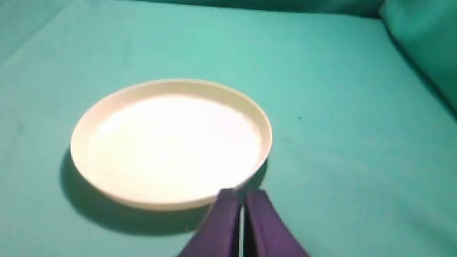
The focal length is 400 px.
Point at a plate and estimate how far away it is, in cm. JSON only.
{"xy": [163, 144], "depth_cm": 39.6}
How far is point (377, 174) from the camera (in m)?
0.378
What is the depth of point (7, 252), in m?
0.295
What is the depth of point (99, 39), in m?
0.564
